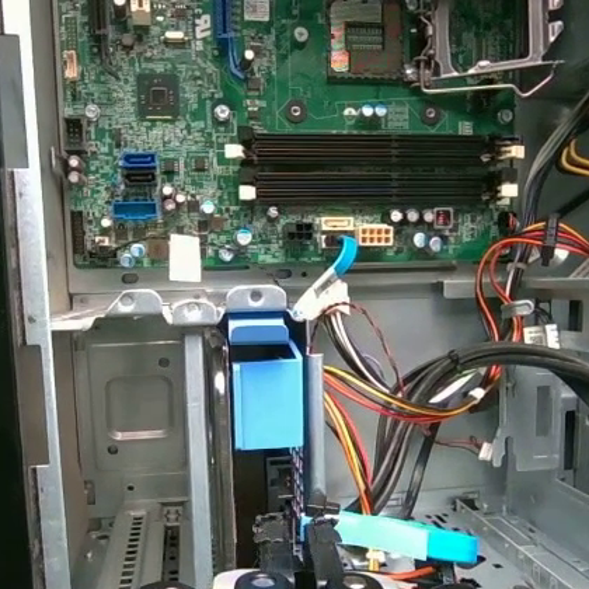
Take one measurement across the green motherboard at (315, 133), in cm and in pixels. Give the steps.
Real size ≈ 24.9 cm
Edge pixels: (63, 133), (511, 133)
Apparent size = 511 - 63 = 448 px
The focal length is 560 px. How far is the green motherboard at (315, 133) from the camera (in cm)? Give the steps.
Distance from the camera = focal length · real size / apparent size = 560 · 24.9 / 448 = 31.1 cm
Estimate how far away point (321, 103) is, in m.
0.30
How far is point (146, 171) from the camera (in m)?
0.29
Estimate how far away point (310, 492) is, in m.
0.18
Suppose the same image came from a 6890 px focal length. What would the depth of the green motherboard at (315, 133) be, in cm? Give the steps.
Distance from the camera = focal length · real size / apparent size = 6890 · 24.9 / 448 = 382.9 cm
